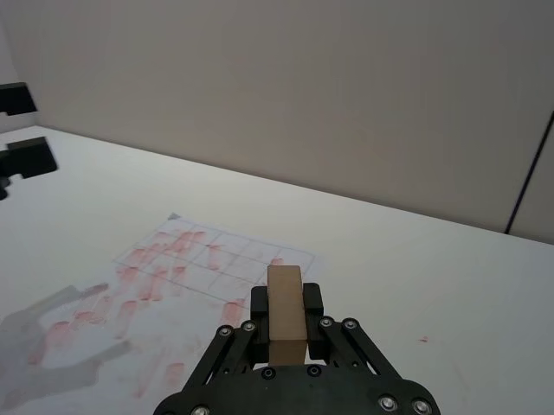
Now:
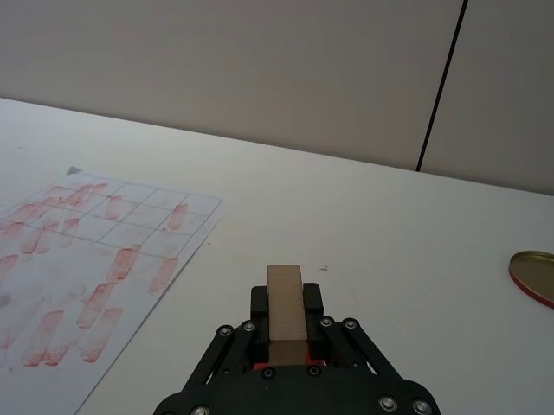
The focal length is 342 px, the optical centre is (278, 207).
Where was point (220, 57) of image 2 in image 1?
[308, 114]
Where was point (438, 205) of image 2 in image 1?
[539, 276]
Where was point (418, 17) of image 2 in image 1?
[516, 84]
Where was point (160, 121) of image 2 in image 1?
[244, 168]
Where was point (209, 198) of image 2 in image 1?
[301, 253]
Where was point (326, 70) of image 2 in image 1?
[414, 130]
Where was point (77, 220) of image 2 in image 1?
[183, 268]
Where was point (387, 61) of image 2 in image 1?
[479, 124]
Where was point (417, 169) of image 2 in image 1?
[506, 231]
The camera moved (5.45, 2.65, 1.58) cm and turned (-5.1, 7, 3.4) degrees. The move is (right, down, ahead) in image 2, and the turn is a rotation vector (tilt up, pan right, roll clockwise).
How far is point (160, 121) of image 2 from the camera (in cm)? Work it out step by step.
Same point in image 1: (244, 168)
Lens distortion: small
Without the rotation = (244, 168) rotated by (5.1, -7, -3.4) degrees = (197, 139)
Disparity in x = 197 - 160 = 37 px
Pixels from centre = 197 - 278 = -81 px
Depth = (focal length * move right - pixels from centre * move ahead) / disparity = (342 * 5.45 - (-81) * 1.58) / 37 = (1863.9 - (-127.98)) / 37 = 1991.88 / 37 = 53.8 cm
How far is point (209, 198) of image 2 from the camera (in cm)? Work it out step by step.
Same point in image 1: (301, 253)
Lens distortion: small
Without the rotation = (301, 253) rotated by (5.1, -7, -3.4) degrees = (261, 222)
Disparity in x = 261 - 209 = 52 px
Pixels from centre = 261 - 278 = -17 px
Depth = (focal length * move right - pixels from centre * move ahead) / disparity = (342 * 5.45 - (-17) * 1.58) / 52 = (1863.9 - (-26.86)) / 52 = 1890.76 / 52 = 36.4 cm
